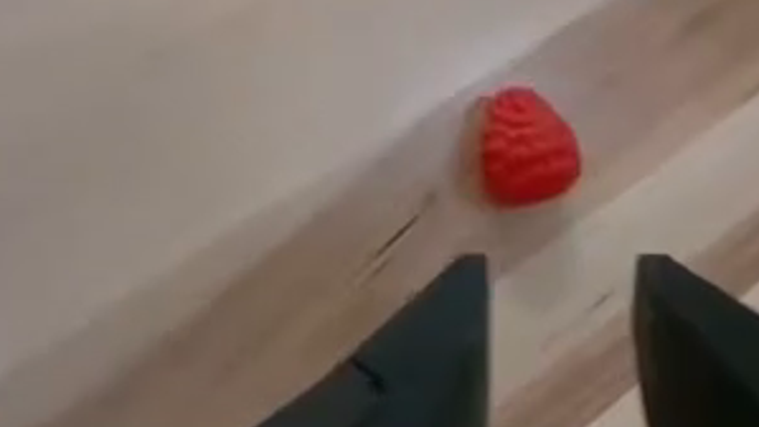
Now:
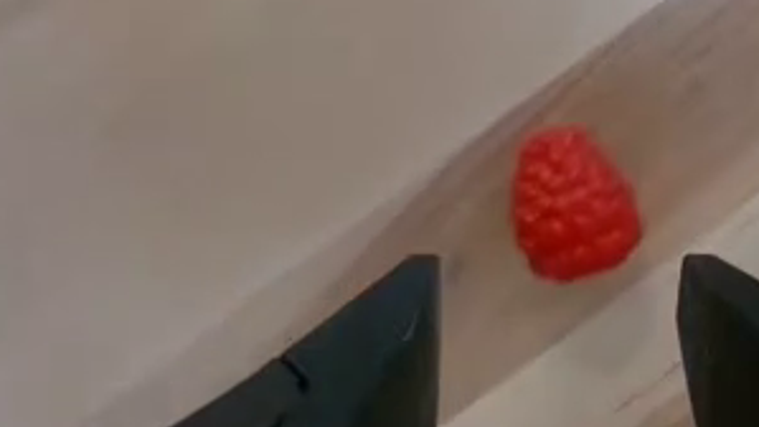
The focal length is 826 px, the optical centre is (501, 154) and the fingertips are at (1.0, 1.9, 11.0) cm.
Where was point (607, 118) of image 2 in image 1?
[550, 90]
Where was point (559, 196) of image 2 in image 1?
[525, 132]
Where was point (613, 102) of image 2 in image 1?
[552, 81]
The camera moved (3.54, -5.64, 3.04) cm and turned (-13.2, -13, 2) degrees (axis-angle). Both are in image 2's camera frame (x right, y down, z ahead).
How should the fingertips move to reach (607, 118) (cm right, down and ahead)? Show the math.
Match in image 1: (550, 90)
Lens distortion: small
With the camera's turn undone = (550, 90) rotated by (13.2, 13, -2) degrees = (746, -122)
Shift in y = -122 - 118 = -240 px
Pixels from centre = -122 - 154 = -276 px
Depth = (focal length * move down - pixels from centre * move ahead) / shift = (826 * (-5.64) - (-276) * 3.04) / (-240) = (-4658.64 - (-839.04)) / (-240) = -3819.6 / (-240) = 15.9 cm
Right of the camera = (x - centre x) * depth / focal length = (607 - 501) * 15.9 / 826 = 2.0 cm
Down from the camera = (y - centre y) * depth / focal length = (118 - 154) * 15.9 / 826 = -0.7 cm
Offset = (right, down, depth) - fingertips = (2.0, -0.7, 15.9) - (1.0, 1.9, 11.0) = (1.0, -2.6, 4.9) cm
Between the fingers? no
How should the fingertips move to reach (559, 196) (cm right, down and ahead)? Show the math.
Match in image 1: (525, 132)
Lens distortion: small
With the camera's turn undone = (525, 132) rotated by (13.2, 13, -2) degrees = (718, -72)
Shift in y = -72 - 196 = -268 px
Pixels from centre = -72 - 154 = -226 px
Depth = (focal length * move down - pixels from centre * move ahead) / shift = (826 * (-5.64) - (-226) * 3.04) / (-268) = (-4658.64 - (-687.04)) / (-268) = -3971.6 / (-268) = 14.8 cm
Right of the camera = (x - centre x) * depth / focal length = (559 - 501) * 14.8 / 826 = 1.0 cm
Down from the camera = (y - centre y) * depth / focal length = (196 - 154) * 14.8 / 826 = 0.8 cm
Offset = (right, down, depth) - fingertips = (1.0, 0.8, 14.8) - (1.0, 1.9, 11.0) = (0.0, -1.1, 3.8) cm
Between the fingers? no
